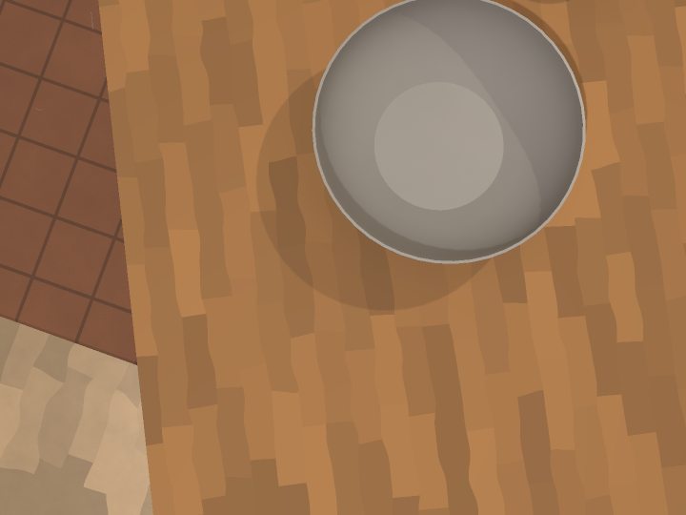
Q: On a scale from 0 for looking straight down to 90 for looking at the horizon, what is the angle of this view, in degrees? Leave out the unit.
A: 4
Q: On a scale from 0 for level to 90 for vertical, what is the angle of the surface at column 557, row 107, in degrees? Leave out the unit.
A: 62
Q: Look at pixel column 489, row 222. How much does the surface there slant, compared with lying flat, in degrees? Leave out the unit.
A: 44
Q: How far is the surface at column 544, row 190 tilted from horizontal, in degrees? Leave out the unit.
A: 58
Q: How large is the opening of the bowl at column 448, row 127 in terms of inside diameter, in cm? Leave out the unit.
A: 16
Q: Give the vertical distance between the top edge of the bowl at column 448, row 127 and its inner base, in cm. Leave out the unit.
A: 6
